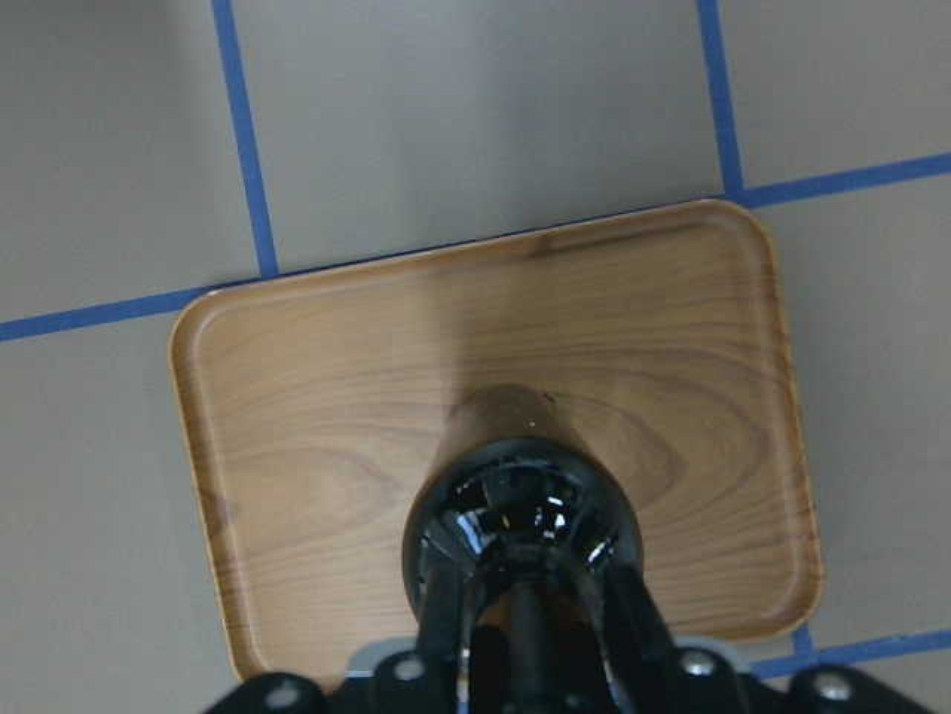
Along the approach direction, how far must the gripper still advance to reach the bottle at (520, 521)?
0.6 inches
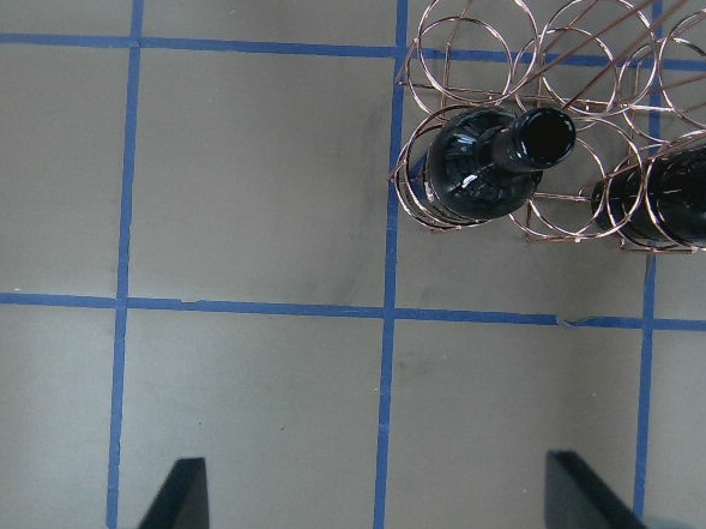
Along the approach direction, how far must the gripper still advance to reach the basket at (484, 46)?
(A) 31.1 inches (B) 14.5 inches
B
